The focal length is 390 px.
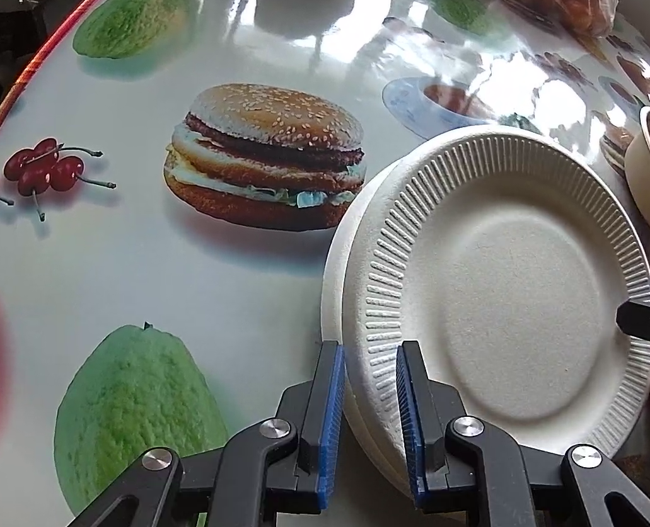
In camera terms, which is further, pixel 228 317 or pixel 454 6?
pixel 454 6

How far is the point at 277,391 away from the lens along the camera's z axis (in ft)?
0.465

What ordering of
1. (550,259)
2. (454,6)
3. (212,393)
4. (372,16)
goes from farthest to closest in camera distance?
(454,6) > (372,16) > (550,259) > (212,393)

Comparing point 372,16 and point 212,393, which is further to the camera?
point 372,16

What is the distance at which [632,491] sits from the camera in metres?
0.047

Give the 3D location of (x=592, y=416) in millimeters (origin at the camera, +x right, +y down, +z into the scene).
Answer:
(127, 76, 144)

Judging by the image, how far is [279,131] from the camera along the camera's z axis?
18.2 centimetres

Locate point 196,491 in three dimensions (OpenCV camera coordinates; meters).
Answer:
(-0.028, 0.046, 0.067)

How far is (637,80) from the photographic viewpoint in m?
0.357

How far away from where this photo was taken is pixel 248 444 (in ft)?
0.248

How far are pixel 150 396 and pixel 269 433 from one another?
0.075 metres

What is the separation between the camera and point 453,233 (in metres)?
0.156

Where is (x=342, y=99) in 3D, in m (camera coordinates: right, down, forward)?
(0.008, -0.090, 0.199)

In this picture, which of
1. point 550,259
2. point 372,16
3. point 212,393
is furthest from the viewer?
point 372,16

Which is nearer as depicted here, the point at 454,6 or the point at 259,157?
the point at 259,157

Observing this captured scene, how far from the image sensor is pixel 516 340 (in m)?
0.151

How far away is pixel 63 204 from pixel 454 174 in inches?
6.80

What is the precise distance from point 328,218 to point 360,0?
192mm

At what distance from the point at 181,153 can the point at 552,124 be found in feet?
0.834

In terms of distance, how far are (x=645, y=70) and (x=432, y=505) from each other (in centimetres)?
64.5

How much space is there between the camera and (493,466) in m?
0.063

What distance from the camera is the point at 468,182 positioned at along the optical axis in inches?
6.14

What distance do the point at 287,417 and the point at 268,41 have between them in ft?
0.678
